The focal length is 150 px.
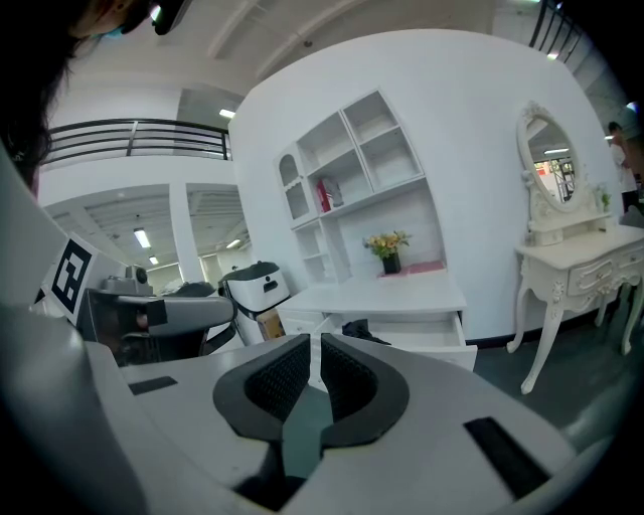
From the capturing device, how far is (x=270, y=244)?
70.55 inches

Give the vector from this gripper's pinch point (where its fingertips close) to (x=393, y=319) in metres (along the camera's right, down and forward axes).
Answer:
(0.342, 0.235, 0.536)

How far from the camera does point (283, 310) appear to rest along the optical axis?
0.923 meters

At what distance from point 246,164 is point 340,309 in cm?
214.4

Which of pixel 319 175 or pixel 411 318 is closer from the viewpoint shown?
pixel 411 318

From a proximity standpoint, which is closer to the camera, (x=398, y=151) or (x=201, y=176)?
(x=398, y=151)

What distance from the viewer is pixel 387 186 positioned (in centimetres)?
76.4

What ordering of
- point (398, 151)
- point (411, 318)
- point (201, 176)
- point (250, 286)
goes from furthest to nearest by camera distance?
1. point (201, 176)
2. point (250, 286)
3. point (398, 151)
4. point (411, 318)

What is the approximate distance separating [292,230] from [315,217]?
0.255 metres

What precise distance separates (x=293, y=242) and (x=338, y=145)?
3.303 ft

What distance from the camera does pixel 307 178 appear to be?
3.344 feet

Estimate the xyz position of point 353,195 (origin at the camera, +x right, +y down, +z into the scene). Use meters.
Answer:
(0.242, -0.476, 1.104)

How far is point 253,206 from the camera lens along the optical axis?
6.006 feet

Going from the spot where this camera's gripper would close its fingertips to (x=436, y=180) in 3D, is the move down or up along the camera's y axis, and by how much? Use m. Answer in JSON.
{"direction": "up", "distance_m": 0.444}

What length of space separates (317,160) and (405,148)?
0.709m

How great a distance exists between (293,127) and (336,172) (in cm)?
74.9

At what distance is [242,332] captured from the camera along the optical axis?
131.6cm

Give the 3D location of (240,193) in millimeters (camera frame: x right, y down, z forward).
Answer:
(-1162, -919, 1938)

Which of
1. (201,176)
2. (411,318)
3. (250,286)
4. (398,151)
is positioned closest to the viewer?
(411,318)

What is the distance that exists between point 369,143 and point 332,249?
74.1 centimetres

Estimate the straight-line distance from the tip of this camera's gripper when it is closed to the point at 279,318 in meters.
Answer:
1.067

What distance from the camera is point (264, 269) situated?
137.5 cm

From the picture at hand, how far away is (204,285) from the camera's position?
3.325 ft

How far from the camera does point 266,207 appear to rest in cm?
168.1

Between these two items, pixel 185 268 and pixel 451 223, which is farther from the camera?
pixel 185 268

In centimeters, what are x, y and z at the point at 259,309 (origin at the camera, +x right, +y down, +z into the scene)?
(-55.5, 45.6, 124.7)

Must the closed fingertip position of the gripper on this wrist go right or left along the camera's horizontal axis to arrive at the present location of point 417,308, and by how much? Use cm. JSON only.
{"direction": "right", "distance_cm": 35.6}
